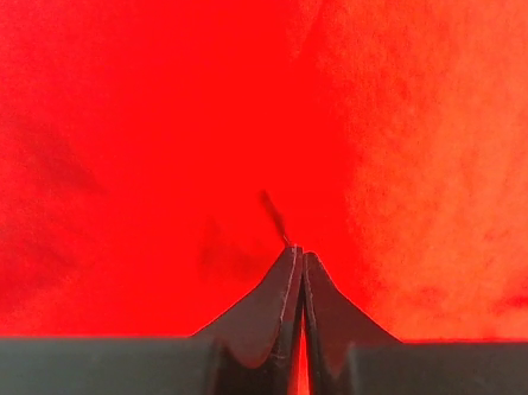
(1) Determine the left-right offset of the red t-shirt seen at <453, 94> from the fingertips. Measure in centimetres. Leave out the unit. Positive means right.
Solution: 5.5
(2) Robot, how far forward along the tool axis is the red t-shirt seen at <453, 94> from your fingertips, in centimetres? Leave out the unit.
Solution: 5.6
